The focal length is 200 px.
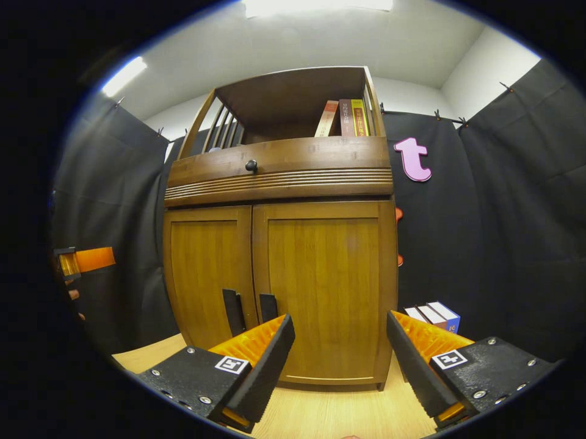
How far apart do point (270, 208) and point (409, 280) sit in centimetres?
81.9

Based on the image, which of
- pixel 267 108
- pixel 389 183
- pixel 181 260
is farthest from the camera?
pixel 267 108

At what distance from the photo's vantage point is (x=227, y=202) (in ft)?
1.385

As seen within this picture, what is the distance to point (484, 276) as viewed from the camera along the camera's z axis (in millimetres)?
602

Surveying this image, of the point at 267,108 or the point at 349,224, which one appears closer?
the point at 349,224

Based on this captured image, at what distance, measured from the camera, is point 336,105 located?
60.0 centimetres

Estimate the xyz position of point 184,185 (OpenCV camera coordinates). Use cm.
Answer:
(-28.5, -9.8, 44.5)

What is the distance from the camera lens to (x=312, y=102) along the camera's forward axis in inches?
28.32

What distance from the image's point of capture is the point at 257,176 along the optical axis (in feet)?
1.334

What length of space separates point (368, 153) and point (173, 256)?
53.8cm

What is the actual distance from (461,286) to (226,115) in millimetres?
1506

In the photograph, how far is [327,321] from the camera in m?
0.332

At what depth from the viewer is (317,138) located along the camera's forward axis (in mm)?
405

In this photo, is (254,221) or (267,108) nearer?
(254,221)

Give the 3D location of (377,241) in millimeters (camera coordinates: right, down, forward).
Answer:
(153, 45, 330)

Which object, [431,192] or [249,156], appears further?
[431,192]

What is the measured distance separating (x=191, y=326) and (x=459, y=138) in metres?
1.681

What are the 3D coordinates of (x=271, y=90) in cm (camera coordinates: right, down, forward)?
(-12.5, -60.6, 64.9)

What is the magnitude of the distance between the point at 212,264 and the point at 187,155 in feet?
1.276

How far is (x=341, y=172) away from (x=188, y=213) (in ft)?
1.215

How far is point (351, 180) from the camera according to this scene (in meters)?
0.359

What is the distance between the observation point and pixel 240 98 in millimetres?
692

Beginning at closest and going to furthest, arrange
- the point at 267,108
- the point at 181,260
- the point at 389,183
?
the point at 389,183, the point at 181,260, the point at 267,108
